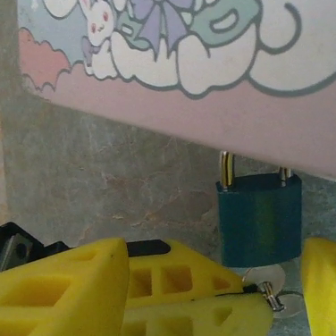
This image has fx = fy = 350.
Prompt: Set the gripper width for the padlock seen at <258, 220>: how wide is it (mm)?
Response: about 23 millimetres

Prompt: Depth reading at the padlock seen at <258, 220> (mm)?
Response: about 93 millimetres

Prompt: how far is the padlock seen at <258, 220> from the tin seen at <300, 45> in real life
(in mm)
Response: about 59 millimetres

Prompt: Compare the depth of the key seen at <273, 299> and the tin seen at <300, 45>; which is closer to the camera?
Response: the tin

